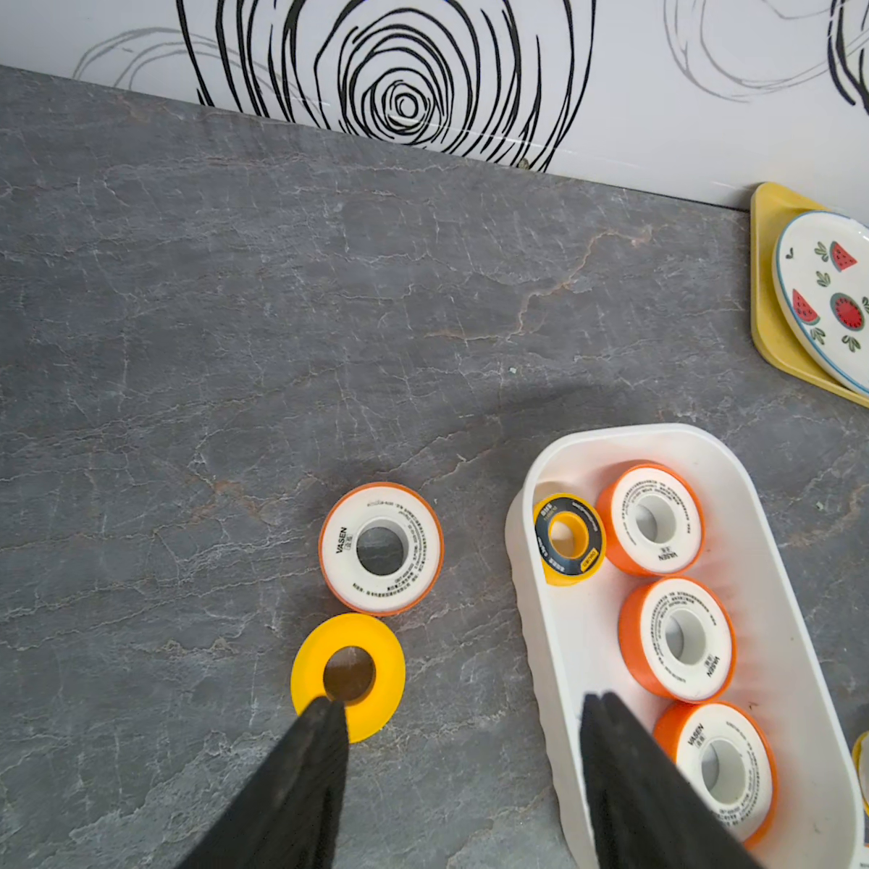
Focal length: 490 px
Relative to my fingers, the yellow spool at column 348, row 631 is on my left.
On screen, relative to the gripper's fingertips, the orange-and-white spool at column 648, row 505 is higher.
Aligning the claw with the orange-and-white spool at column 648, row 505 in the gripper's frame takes 13.2 cm to the right and 10.7 cm down.
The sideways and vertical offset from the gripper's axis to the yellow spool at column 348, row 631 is 6.1 cm to the left and 11.4 cm down.
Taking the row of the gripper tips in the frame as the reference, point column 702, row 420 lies above it.
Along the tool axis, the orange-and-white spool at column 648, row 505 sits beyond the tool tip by 22.7 cm.
